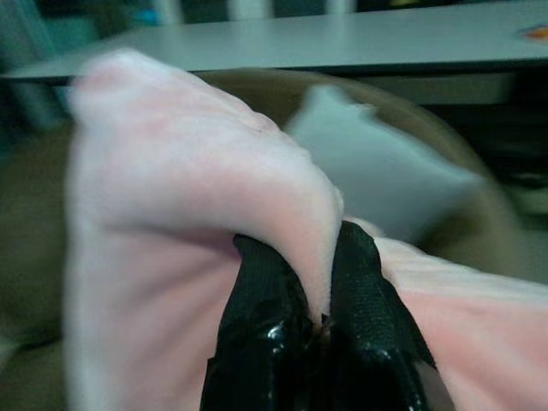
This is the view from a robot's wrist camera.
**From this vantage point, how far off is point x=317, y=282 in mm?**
64 mm from the camera.

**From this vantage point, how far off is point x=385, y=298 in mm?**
60 mm from the camera.

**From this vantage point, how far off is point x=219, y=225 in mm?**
85 mm from the camera.

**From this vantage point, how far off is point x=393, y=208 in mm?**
380 mm from the camera.

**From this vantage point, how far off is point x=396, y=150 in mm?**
395 mm from the camera.

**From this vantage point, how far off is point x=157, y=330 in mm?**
107 mm from the camera.

